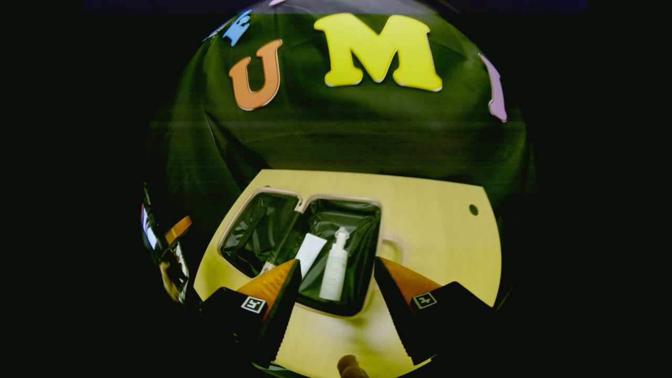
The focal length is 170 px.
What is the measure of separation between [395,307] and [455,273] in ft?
1.22

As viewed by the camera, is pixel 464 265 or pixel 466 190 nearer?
pixel 464 265

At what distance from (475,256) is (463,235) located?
0.276 feet

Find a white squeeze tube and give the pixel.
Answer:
(310,253)

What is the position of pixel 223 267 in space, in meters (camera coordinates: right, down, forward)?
(-0.336, 0.217, 0.411)

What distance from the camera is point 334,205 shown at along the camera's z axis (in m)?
0.45

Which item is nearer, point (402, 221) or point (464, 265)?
point (464, 265)

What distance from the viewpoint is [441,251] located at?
0.38m

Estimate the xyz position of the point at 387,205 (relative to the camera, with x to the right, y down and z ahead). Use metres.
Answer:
(0.166, 0.000, 0.518)

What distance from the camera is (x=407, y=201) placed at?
1.691ft

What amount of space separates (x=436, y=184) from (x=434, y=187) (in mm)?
22

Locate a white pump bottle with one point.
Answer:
(335, 270)

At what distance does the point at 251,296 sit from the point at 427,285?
123mm

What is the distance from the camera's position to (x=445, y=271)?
335 mm

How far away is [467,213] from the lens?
1.400 ft

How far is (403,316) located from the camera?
77 mm

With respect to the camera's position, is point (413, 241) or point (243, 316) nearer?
point (243, 316)

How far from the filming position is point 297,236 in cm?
42.4

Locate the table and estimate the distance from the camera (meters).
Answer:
(436, 236), 0.411 meters

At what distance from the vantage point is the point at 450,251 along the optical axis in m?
0.37
